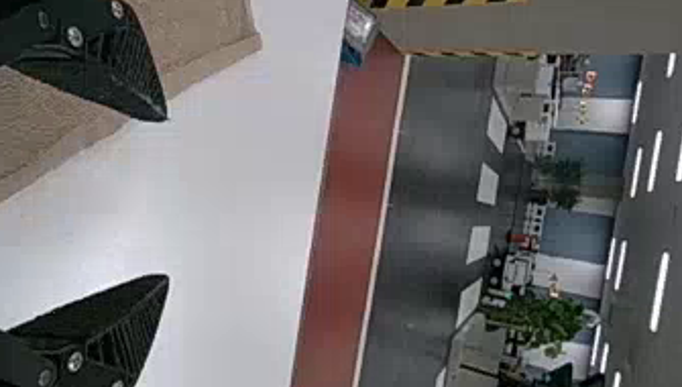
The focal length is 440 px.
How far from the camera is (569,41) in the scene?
2272mm

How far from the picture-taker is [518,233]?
41.501 ft

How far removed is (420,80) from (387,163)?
0.812 meters

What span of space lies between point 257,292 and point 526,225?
14.645 metres

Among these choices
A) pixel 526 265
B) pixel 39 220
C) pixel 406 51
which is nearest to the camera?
pixel 39 220

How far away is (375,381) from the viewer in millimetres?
3485

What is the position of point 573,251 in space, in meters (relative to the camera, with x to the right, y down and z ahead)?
(7.060, 1.770, 13.596)

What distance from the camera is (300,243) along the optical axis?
1.591ft

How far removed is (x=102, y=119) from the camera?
26.2cm

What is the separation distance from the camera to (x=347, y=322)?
111.07 inches

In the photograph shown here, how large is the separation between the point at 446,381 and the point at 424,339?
5.633 ft

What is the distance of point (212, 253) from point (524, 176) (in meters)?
12.735

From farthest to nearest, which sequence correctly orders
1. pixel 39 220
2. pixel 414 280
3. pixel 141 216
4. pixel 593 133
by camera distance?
1. pixel 593 133
2. pixel 414 280
3. pixel 141 216
4. pixel 39 220

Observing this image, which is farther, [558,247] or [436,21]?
[558,247]

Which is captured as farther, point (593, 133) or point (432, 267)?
point (593, 133)

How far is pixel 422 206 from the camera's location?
3941 millimetres

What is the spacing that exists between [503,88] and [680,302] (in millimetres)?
3708

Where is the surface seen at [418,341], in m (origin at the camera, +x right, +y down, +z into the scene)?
(0.779, 1.494, 4.480)

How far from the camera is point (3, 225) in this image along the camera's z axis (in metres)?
0.230

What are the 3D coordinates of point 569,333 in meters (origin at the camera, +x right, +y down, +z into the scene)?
(4.168, 2.555, 8.148)

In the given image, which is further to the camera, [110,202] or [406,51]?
[406,51]

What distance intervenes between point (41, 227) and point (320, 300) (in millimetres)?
2283

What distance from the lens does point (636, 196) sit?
1033.6 cm
